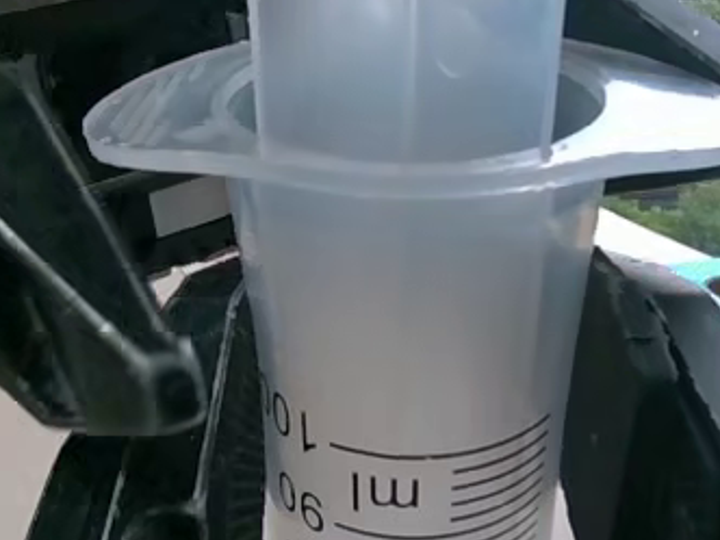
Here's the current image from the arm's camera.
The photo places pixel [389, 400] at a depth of seven centimetres.
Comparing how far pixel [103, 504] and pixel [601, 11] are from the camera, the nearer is pixel [103, 504].
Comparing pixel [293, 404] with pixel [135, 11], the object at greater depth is pixel [135, 11].
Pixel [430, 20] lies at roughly six centimetres from the camera.
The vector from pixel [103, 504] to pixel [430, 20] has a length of four centimetres.
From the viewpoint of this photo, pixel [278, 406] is eight centimetres away.
